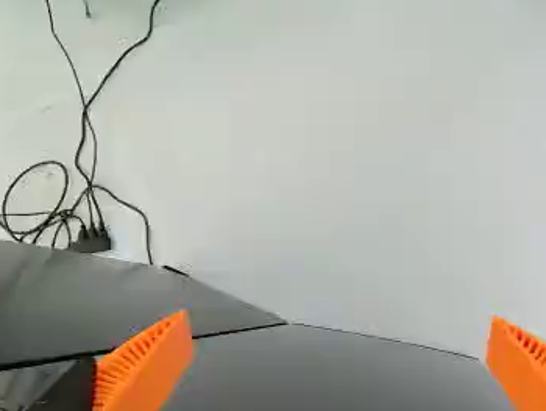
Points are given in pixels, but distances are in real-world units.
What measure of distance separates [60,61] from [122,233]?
2.213 ft

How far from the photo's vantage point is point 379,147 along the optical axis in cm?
100.4

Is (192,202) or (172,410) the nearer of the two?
(172,410)

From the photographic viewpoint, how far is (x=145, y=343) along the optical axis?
0.156 m

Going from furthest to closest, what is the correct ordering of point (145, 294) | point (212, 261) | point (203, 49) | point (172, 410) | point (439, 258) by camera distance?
point (203, 49), point (212, 261), point (439, 258), point (145, 294), point (172, 410)

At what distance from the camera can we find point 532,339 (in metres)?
0.135

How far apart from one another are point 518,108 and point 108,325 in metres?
1.019

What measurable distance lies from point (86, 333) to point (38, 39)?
4.816ft

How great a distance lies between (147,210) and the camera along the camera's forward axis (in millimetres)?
1194

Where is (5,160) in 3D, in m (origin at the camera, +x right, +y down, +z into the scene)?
(-0.865, -0.140, 1.425)

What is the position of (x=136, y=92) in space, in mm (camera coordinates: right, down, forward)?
(-417, -348, 1316)

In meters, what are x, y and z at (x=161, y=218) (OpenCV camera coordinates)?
(-0.316, 0.041, 1.172)

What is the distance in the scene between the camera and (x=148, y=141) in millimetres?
1253

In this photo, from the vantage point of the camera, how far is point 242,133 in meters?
1.154

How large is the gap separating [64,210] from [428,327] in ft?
3.724

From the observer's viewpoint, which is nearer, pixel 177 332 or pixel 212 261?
pixel 177 332

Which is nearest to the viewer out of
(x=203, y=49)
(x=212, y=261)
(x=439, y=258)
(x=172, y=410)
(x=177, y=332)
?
(x=177, y=332)

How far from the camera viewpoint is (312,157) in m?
1.062

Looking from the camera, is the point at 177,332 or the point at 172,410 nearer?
the point at 177,332

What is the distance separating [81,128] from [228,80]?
0.507m

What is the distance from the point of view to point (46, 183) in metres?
1.343

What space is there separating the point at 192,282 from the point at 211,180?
30.6 cm

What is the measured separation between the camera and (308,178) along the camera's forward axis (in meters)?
1.050
